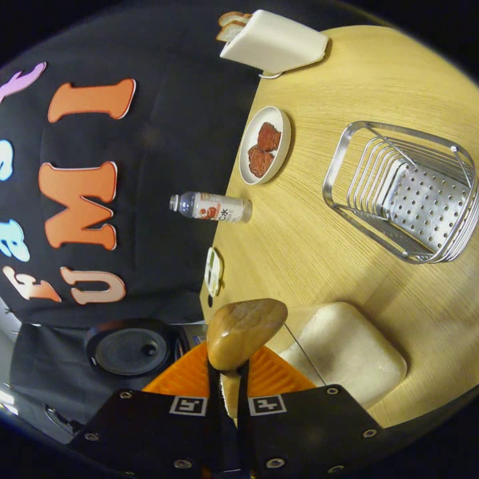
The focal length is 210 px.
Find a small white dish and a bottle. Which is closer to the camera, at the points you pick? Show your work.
Small white dish: at (269, 115), depth ≈ 39.8 cm
Bottle: at (195, 205), depth ≈ 46.0 cm
Depths: 39.8 < 46.0
Answer: small white dish
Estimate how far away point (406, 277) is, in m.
0.158
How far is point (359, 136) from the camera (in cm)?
20.8
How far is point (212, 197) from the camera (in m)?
0.470
